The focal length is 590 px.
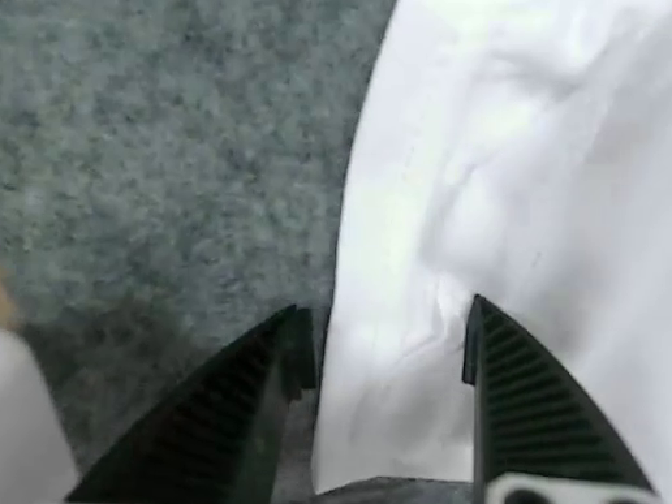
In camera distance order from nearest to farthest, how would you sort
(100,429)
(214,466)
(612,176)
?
1. (214,466)
2. (612,176)
3. (100,429)

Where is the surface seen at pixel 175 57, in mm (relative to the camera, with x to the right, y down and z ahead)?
(-27, -32, 98)

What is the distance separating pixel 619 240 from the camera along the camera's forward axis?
0.376 feet

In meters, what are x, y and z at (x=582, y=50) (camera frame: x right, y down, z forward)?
(0.042, -0.034, 0.098)

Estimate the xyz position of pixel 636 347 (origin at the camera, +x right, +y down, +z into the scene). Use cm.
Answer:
(6.4, 2.0, 12.5)

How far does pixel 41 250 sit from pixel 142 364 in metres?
0.030

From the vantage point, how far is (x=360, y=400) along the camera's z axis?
0.419 ft

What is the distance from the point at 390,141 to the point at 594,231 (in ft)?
0.146

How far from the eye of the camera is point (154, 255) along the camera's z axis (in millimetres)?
114

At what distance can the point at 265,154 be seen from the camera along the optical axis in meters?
0.106

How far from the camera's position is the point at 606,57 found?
0.326 ft

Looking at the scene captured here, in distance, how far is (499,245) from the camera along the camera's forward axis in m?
0.115

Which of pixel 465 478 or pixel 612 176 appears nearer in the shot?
pixel 612 176

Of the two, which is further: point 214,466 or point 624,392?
point 624,392

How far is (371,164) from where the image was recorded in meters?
0.107

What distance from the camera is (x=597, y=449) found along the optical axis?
8.4cm

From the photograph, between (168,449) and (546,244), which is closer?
(168,449)

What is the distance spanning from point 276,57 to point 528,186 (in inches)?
2.02

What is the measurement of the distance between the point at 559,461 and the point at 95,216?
8.8 centimetres

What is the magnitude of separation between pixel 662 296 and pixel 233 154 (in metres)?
0.090

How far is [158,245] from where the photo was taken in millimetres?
113

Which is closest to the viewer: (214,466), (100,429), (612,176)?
(214,466)

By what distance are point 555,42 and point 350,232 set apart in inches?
1.91
